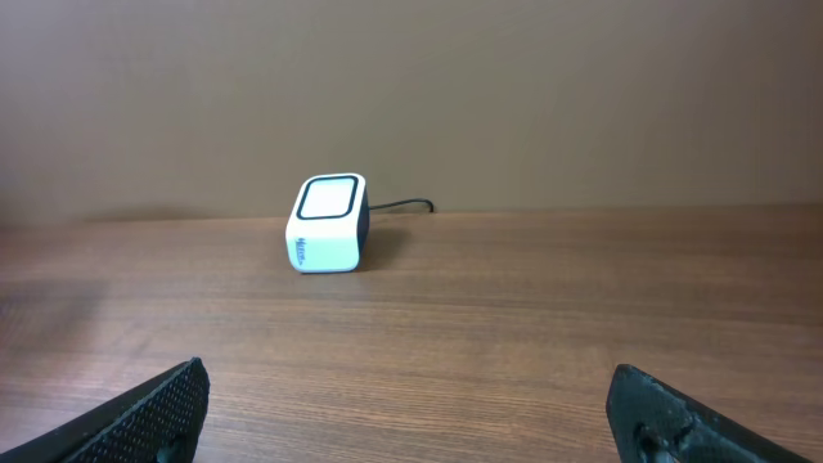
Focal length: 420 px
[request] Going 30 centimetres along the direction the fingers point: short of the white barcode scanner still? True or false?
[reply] True.
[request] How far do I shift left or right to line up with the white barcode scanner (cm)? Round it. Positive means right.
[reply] -10
